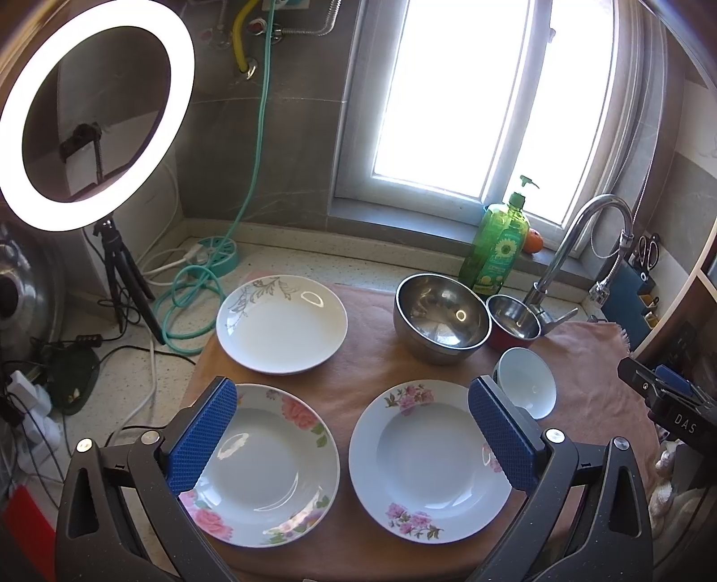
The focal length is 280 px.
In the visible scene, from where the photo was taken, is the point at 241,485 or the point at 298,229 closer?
the point at 241,485

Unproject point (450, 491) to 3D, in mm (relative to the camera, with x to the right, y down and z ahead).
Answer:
(106, 213, 234)

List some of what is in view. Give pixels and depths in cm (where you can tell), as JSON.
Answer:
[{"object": "small red-sided steel bowl", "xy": [512, 320], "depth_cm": 42.8}, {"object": "white bowl", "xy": [528, 381], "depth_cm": 32.3}, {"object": "pink towel", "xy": [367, 354], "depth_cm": 36.7}, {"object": "grey-leaf plate", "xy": [282, 325], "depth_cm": 38.0}, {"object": "tripod", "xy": [114, 245]}, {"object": "rose-patterned plate", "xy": [264, 466], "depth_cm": 23.7}]

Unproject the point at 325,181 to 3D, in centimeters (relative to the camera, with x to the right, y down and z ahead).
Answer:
(-5.5, -22.4, 49.4)

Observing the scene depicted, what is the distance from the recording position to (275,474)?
0.761 ft

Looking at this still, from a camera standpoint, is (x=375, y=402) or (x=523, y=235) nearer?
(x=375, y=402)

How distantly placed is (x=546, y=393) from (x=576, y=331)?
0.298m

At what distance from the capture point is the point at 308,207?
53.3 centimetres

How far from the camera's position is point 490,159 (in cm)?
55.9

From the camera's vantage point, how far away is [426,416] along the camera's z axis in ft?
0.979

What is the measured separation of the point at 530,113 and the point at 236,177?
2.235 feet

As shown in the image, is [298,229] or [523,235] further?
[298,229]

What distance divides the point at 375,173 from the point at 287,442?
583mm

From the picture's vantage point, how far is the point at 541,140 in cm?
50.9

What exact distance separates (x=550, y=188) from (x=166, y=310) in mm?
984

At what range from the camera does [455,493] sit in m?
0.232

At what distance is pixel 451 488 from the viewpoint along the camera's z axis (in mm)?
236

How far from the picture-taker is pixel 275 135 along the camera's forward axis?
1.419 feet
